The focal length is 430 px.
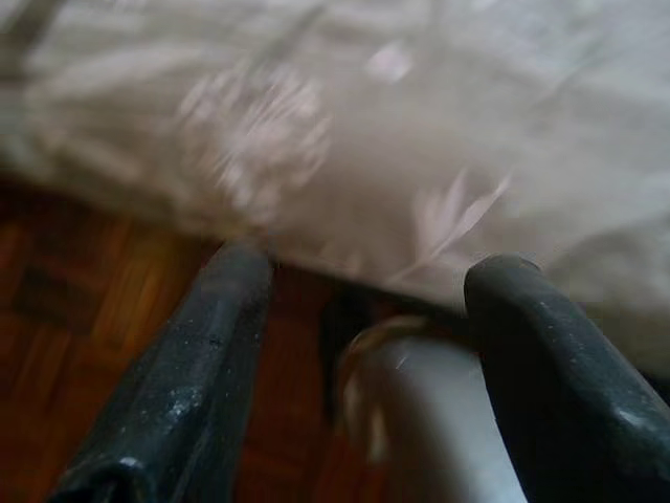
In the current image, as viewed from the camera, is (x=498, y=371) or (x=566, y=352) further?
(x=498, y=371)

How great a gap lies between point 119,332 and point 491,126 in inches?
25.15

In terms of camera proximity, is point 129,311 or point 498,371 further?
point 129,311

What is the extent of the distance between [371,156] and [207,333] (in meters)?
0.179

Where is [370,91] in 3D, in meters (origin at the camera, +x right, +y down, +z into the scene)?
(0.019, -0.085, 0.223)

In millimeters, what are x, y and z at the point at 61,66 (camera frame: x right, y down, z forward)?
(-146, -100, 224)

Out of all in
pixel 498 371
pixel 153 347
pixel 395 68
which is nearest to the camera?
pixel 153 347

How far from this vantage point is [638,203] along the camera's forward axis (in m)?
0.221

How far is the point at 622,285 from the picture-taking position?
22.7 centimetres

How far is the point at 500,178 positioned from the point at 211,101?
0.160m

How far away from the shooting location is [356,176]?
0.750 feet

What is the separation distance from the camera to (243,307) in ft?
0.240

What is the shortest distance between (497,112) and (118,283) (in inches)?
24.91

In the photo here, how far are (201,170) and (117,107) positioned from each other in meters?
0.055

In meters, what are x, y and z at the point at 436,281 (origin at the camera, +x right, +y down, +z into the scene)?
(0.060, 0.017, 0.246)

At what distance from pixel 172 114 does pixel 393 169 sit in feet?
0.403

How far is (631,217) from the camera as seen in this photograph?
0.221 meters

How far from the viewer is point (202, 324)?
0.214 ft

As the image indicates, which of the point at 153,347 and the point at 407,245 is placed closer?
the point at 153,347

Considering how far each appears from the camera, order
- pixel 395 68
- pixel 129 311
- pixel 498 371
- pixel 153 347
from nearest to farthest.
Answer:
pixel 153 347
pixel 498 371
pixel 395 68
pixel 129 311

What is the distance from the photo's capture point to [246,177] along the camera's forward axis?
0.776ft

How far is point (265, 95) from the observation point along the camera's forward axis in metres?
0.225

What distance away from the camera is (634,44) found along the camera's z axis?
224 millimetres
